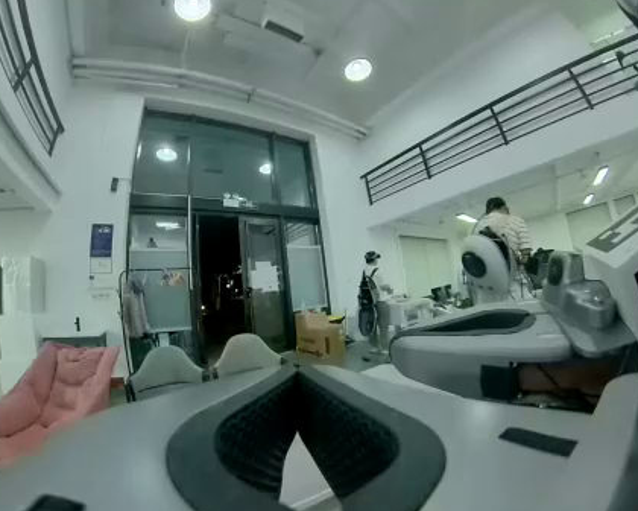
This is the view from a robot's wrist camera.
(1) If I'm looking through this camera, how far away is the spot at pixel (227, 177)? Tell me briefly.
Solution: The camera sees the spot at pixel (227, 177) at a depth of 3.818 meters.
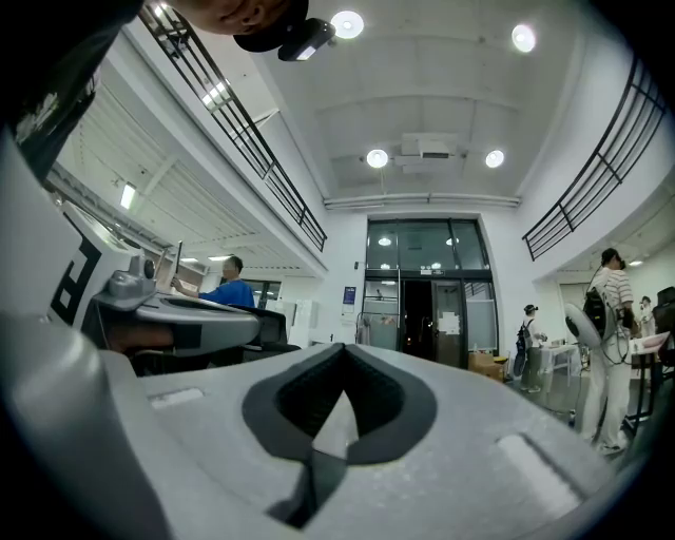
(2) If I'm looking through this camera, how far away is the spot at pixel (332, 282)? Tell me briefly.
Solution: The camera sees the spot at pixel (332, 282) at a depth of 4.183 meters.
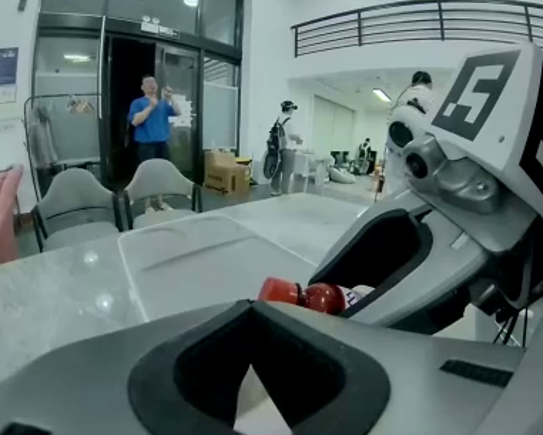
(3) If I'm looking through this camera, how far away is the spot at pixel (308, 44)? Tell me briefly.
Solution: The camera sees the spot at pixel (308, 44) at a depth of 3.872 meters.
